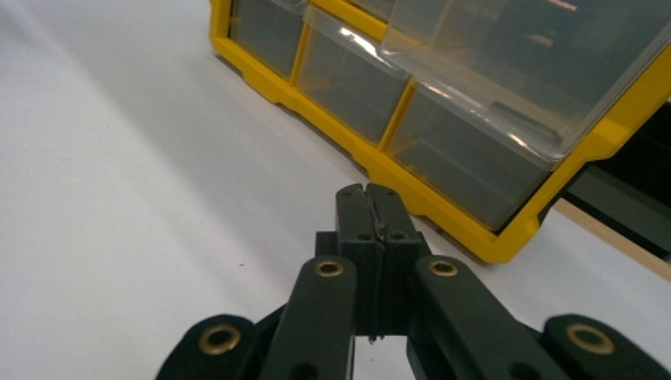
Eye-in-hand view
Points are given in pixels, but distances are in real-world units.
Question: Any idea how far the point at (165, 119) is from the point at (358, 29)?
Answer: I get 0.178 m.

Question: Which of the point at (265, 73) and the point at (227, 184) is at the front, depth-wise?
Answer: The point at (227, 184) is in front.

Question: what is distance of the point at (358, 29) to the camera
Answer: That's 0.280 m.

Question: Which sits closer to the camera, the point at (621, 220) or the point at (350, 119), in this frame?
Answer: Pretty sure it's the point at (350, 119).

